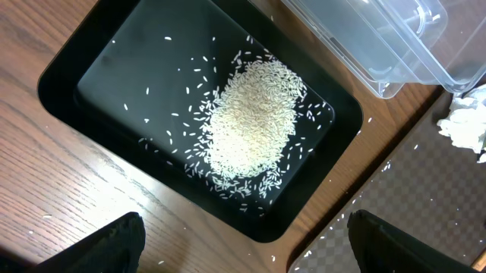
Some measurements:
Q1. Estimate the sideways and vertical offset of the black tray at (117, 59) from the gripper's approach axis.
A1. 12.8 centimeters left; 3.4 centimeters up

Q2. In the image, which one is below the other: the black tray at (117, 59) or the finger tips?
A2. the finger tips

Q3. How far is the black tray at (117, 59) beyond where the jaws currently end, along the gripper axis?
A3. 18.5 centimeters

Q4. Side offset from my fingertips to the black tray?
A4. 12.8 centimeters left

